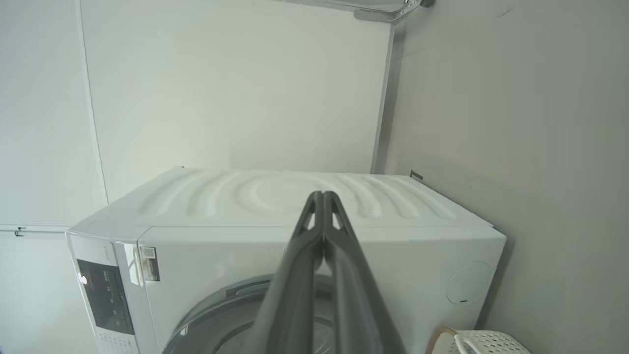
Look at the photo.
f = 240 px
What depth would a depth sensor at the camera report for point (51,41)?
About 77.7 centimetres
Please determine how far apart point (51,41) and point (205,92) are.
About 54.2 centimetres
Is distance camera to point (524,232) smaller than 90 centimetres?
Yes
